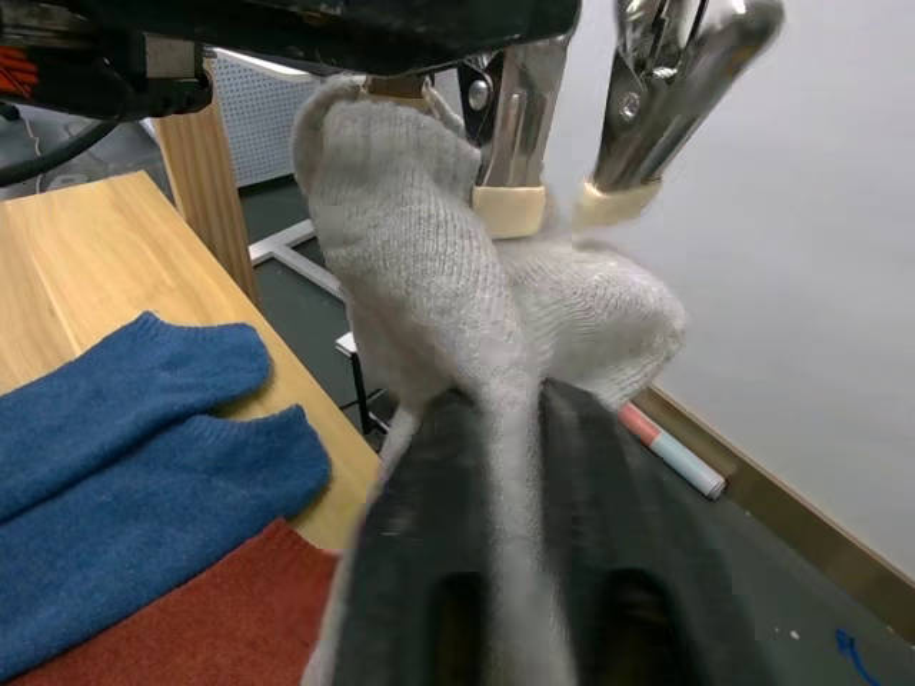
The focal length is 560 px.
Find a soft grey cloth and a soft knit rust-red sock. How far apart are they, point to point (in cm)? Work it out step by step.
Soft grey cloth: at (449, 307), depth ≈ 9.3 cm
Soft knit rust-red sock: at (239, 625), depth ≈ 21.8 cm
Offset in the image plane ≈ 14.6 cm
Depth offset = 21.8 - 9.3 = 12.5 cm
Straight-line distance = √(offset in the image plane² + depth offset²) = √(14.6² + 12.5²) = 19.2 cm
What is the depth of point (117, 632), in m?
0.21
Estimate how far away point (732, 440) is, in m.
1.01
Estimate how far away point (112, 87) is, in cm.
11.5
